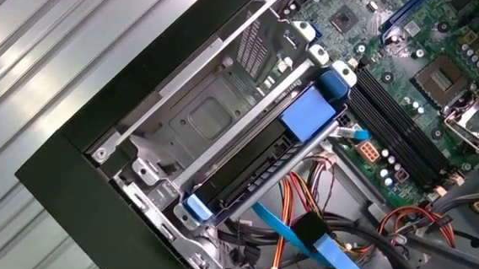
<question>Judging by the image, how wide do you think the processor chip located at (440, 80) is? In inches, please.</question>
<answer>Around 1.6 in.</answer>
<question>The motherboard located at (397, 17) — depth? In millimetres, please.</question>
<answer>Around 324 mm.</answer>
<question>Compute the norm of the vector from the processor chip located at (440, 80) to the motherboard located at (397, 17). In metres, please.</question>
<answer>Around 0.075 m.</answer>
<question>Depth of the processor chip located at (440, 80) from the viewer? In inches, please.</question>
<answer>Around 12.8 in.</answer>
